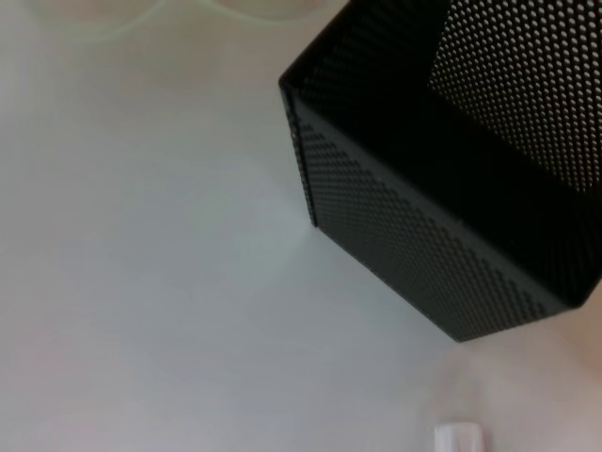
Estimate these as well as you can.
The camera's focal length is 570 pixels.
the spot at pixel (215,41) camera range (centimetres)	24.3
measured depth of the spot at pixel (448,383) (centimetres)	19.9
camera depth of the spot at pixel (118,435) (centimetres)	20.1
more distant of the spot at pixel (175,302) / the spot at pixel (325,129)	spot at pixel (175,302)
